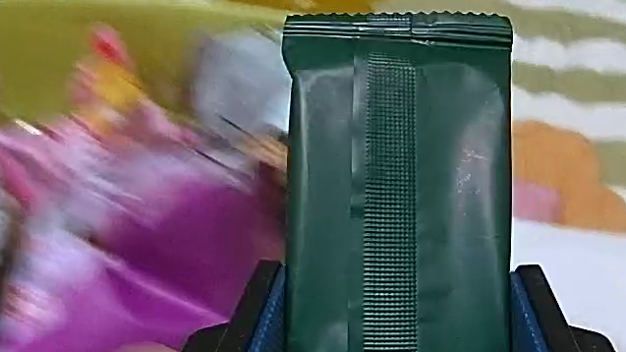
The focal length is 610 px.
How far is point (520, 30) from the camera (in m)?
0.794
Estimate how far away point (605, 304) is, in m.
0.350
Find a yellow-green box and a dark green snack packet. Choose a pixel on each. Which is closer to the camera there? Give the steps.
Yellow-green box: pixel (9, 37), depth ≈ 29.0 cm
Dark green snack packet: pixel (397, 214), depth ≈ 11.1 cm
Comparison: 11.1 < 29.0
Closer: dark green snack packet
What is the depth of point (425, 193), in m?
0.112
